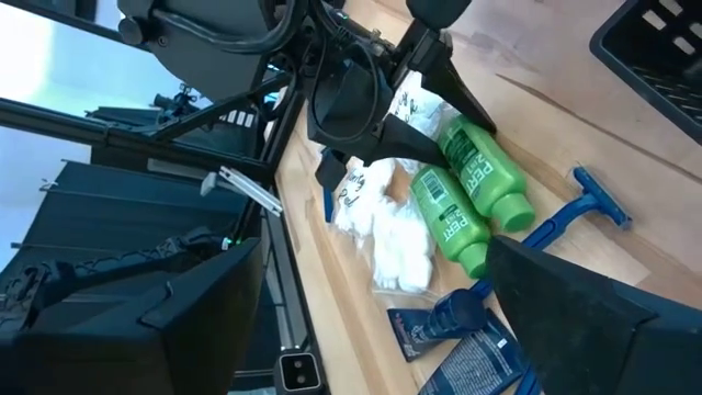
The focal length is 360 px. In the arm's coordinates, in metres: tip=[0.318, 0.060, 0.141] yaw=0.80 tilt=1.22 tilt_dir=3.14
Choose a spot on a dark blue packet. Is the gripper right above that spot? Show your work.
Dark blue packet: at (484, 365)
Spot straight below the gripper: (645, 287)
Error right in the picture ≈ -0.095 m
Error up in the picture ≈ -0.039 m
Picture right, in the arm's axes = (cos(yaw), sin(yaw)) = (cos(0.80), sin(0.80)) = (0.697, 0.717)
Picture up, in the arm's axes = (-sin(yaw), cos(yaw)) = (-0.717, 0.697)
Move = error right * picture right + error up * picture up = -0.095 * (0.697, 0.717) + (-0.039) * (-0.717, 0.697) = (-0.038, -0.095) m
Goal = tip + move = (0.318, 0.060) + (-0.038, -0.095) = (0.280, -0.035) m
Length of the move = sqrt((-0.038)^2 + (-0.095)^2) = 0.102 m
Lined up (within 0.02 m)? 0.102 >= 0.02, so no
